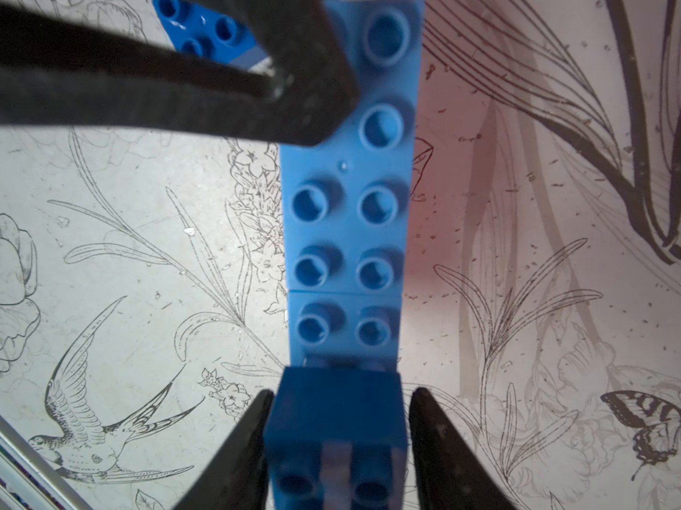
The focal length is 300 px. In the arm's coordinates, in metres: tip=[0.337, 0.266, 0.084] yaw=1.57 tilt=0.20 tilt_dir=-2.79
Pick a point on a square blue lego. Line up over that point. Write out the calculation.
Square blue lego: pixel (336, 415)
Spot straight below the gripper: (345, 407)
Error right in the image: about -0.001 m
Error up in the image: about 0.019 m (measured in the arm's xy plane; from this camera angle, the point appears below the landing spot)
Image right, in the arm's axes = (cos(yaw), sin(yaw)) = (cos(1.57), sin(1.57)) = (0.001, 1.000)
Image up, in the arm's axes = (-sin(yaw), cos(yaw)) = (-1.000, 0.001)
Move = error right * image right + error up * image up = -0.001 * (0.001, 1.000) + 0.019 * (-1.000, 0.001) = (-0.019, -0.001) m
Target = tip + move = (0.337, 0.266) + (-0.019, -0.001) = (0.318, 0.265) m
Distance to move = sqrt((-0.019)^2 + (-0.001)^2) = 0.019 m
Lined up before the move (within 0.02 m)? 0.019 < 0.02, so yes
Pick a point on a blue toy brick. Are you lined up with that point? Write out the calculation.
Blue toy brick: pixel (347, 232)
Spot straight below the gripper: (345, 407)
Error right in the image: about 0.001 m
Error up in the image: about 0.055 m
Image right, in the arm's axes = (cos(yaw), sin(yaw)) = (cos(1.57), sin(1.57)) = (0.001, 1.000)
Image up, in the arm's axes = (-sin(yaw), cos(yaw)) = (-1.000, 0.001)
Move = error right * image right + error up * image up = 0.001 * (0.001, 1.000) + 0.055 * (-1.000, 0.001) = (-0.055, 0.001) m
Target = tip + move = (0.337, 0.266) + (-0.055, 0.001) = (0.282, 0.267) m
Distance to move = sqrt((-0.055)^2 + 0.001^2) = 0.055 m
Lined up (within 0.02 m)? 0.055 >= 0.02, so no
